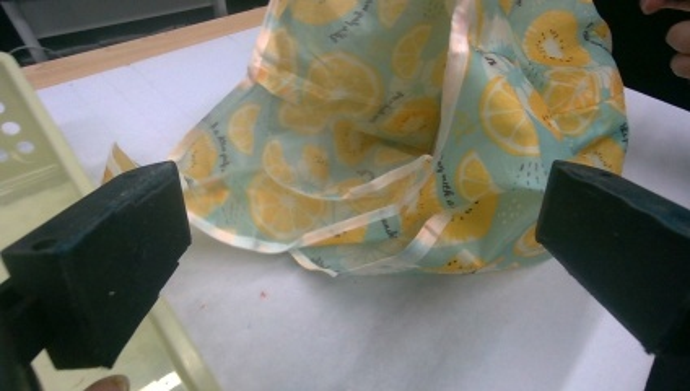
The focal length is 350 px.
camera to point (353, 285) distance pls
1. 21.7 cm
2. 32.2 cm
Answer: 1
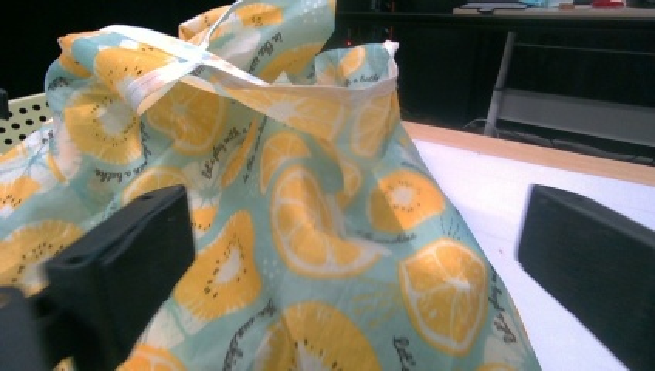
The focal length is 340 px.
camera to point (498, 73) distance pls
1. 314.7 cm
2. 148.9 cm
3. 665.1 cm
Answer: 2
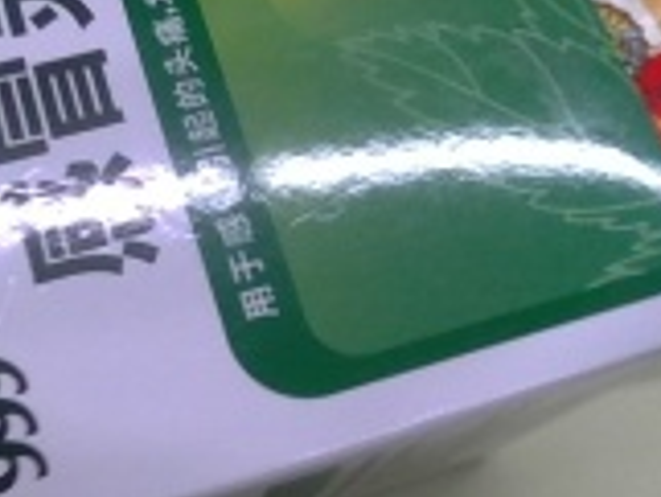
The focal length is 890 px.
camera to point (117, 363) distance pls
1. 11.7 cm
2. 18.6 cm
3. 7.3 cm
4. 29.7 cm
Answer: 3
